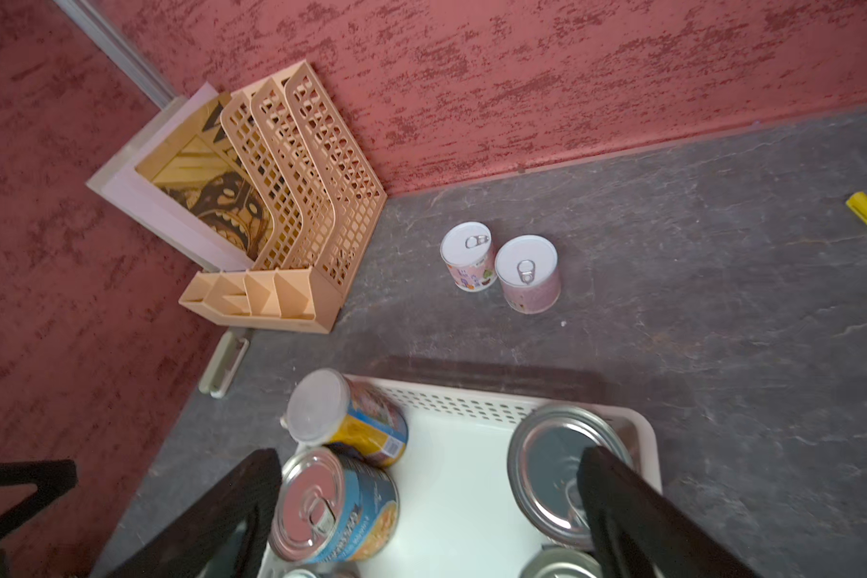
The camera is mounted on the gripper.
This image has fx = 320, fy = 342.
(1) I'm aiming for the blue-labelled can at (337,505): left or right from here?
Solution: left
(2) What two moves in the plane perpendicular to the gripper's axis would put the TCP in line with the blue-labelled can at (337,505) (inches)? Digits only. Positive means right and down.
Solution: [-3.0, 8.0]
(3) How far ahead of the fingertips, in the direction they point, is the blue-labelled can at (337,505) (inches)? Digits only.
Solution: 4.4
